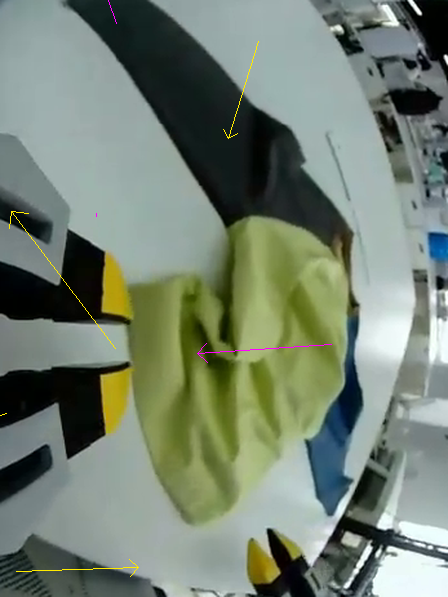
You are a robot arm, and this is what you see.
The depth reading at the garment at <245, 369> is 20.0 cm.
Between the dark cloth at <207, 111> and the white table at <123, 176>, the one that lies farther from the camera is the dark cloth.
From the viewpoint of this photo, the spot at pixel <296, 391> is 21.7 cm away.
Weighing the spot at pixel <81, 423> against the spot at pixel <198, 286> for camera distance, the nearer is the spot at pixel <81, 423>.
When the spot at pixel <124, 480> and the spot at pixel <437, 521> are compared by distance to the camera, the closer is the spot at pixel <124, 480>.
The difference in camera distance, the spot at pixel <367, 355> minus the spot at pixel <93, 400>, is 39.6 cm.
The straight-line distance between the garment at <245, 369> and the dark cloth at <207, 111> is 22.2 cm.
